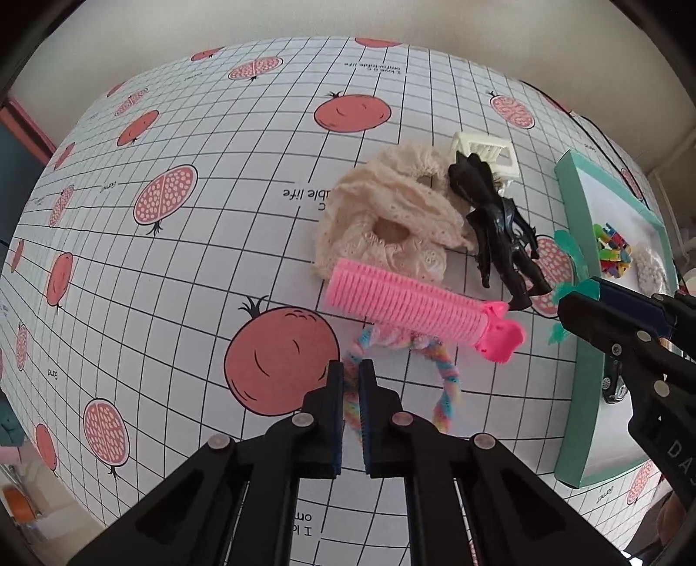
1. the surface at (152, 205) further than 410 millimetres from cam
No.
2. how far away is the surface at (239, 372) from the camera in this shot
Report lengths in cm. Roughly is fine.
15 centimetres.
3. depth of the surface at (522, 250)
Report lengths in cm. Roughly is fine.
14 centimetres.
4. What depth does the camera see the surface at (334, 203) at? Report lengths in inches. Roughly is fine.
6 inches.
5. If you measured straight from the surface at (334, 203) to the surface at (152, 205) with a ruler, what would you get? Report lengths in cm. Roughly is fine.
18 centimetres.
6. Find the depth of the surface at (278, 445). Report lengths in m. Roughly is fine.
0.07 metres.
